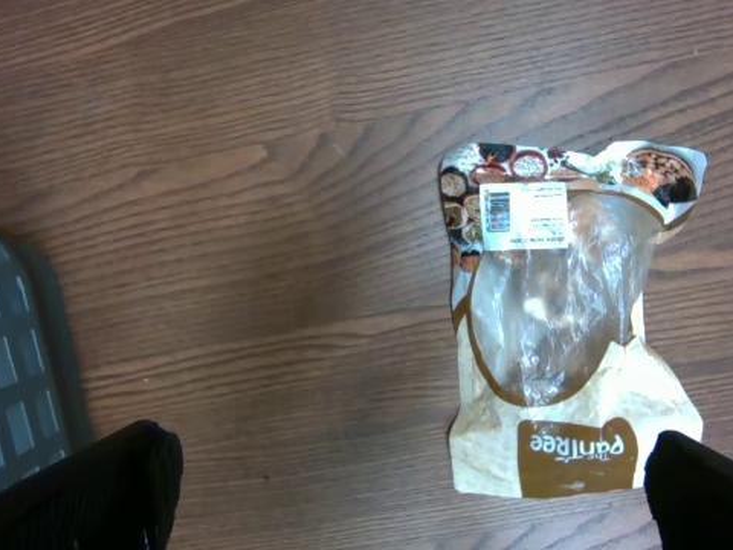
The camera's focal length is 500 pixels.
Distance of the spot at pixel x=552, y=97 from the lens?
(A) 30.3 cm
(B) 18.6 cm
(A) 30.3 cm

what's the real distance the spot at pixel x=197, y=352 to the spot at pixel x=158, y=313
(A) 1.2 cm
(B) 3.6 cm
(C) 2.1 cm
(D) 6.2 cm
(B) 3.6 cm

Is the spot at pixel x=562, y=147 out past 60 cm from the camera?
(A) No
(B) Yes
(A) No

